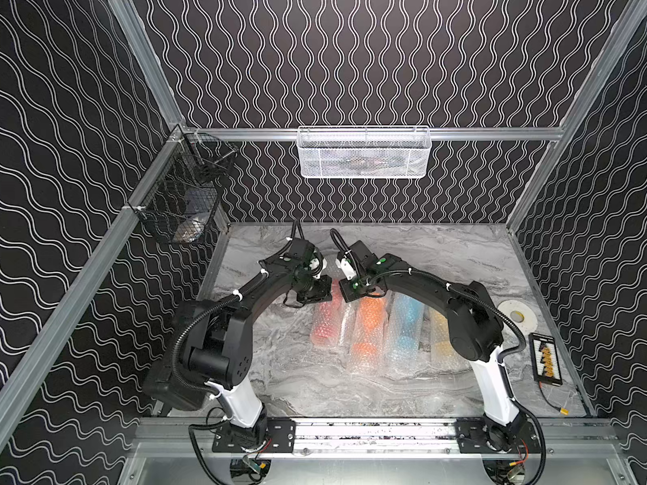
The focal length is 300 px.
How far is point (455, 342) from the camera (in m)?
0.575
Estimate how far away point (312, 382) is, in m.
0.850
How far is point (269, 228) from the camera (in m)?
1.216
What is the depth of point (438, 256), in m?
1.135
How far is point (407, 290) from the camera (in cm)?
65.3
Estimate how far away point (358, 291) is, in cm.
83.5
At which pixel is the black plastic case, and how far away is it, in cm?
(173, 384), 66.7 cm
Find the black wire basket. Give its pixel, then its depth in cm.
(177, 200), 95.4 cm
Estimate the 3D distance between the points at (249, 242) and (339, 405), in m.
0.681
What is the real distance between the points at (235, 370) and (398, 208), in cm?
90.4
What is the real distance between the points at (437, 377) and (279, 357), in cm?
46.3
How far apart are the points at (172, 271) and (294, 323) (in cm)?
40.3
